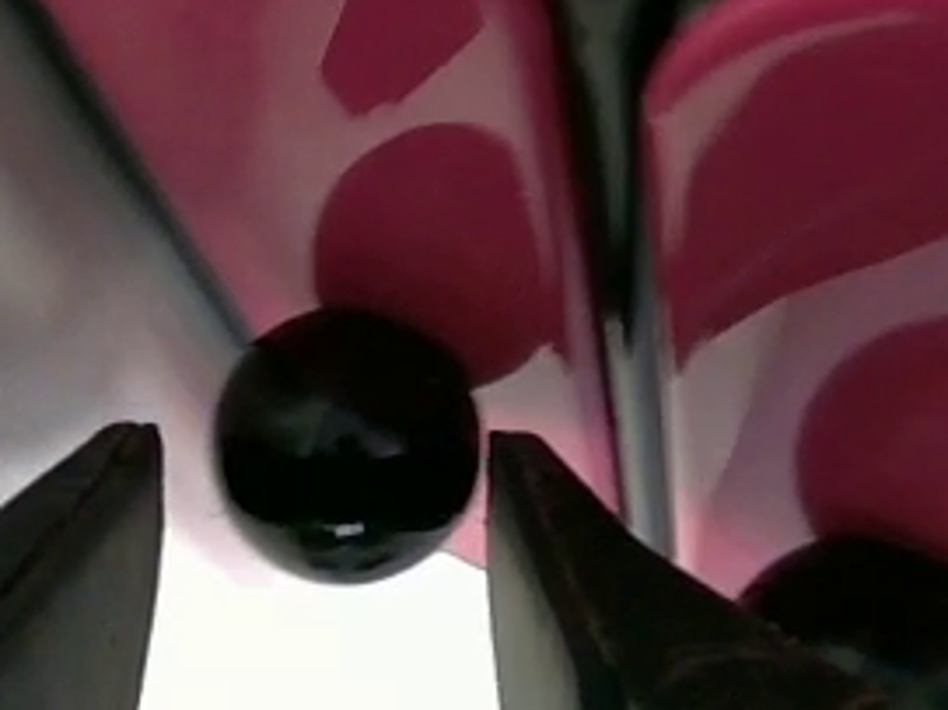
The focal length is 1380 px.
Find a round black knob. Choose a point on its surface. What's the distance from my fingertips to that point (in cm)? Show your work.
Where the fingertips would meet: at (319, 458), depth ≈ 14.9 cm
Round black knob: at (344, 410), depth ≈ 12.9 cm
Forward = object depth - fingertip depth = 12.9 - 14.9 = -2.0 cm
Right of the fingertips ≈ 0.3 cm
Down from the fingertips ≈ -0.7 cm
Straight-line distance = √(forward² + right² + down²) = √((-2.0)² + 0.3² + (-0.7)²) = 2.1 cm
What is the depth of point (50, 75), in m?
0.143
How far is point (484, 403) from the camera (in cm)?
14.2
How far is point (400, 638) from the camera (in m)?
0.326
